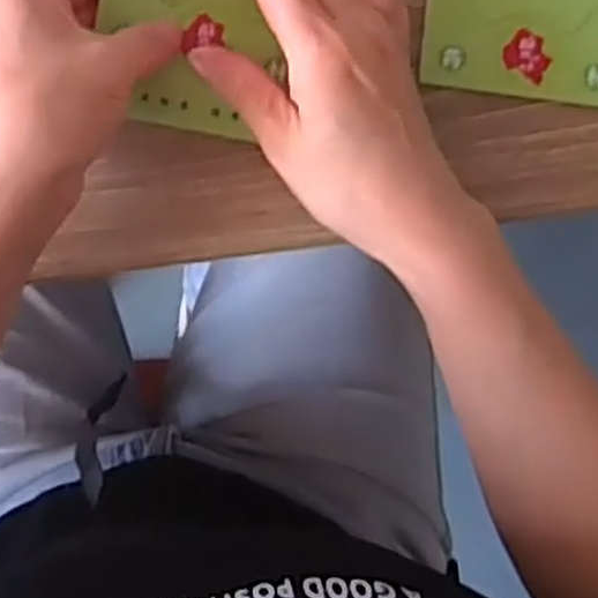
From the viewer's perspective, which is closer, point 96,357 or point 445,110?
point 445,110

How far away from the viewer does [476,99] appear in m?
0.398

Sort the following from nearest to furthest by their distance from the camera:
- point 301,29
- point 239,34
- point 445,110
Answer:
point 301,29
point 239,34
point 445,110

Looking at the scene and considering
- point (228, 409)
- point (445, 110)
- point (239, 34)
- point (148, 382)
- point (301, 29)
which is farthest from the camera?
point (148, 382)

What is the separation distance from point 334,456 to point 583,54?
296 millimetres

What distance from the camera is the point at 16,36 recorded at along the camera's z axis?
299mm

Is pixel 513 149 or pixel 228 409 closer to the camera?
pixel 513 149

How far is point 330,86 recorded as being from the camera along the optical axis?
0.327 metres

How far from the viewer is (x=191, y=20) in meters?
0.357

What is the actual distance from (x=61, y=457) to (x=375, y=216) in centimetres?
32.0

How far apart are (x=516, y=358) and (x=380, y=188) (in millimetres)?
85

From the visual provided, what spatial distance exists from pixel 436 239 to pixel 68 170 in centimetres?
13.7

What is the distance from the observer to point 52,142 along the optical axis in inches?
11.74

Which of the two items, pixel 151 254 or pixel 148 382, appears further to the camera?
pixel 148 382

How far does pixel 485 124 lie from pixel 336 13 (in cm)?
9.8

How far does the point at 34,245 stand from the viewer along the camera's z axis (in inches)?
12.50

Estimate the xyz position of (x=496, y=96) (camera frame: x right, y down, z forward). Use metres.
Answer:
(0.085, -0.088, 0.398)

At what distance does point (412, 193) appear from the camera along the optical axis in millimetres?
338

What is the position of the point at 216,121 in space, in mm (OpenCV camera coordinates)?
(-34, -74, 375)

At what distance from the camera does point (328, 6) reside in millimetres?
334

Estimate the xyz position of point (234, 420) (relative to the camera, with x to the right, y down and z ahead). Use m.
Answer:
(-0.043, 0.080, 0.611)

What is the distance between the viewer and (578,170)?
1.356 feet

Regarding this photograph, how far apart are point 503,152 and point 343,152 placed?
0.103 m
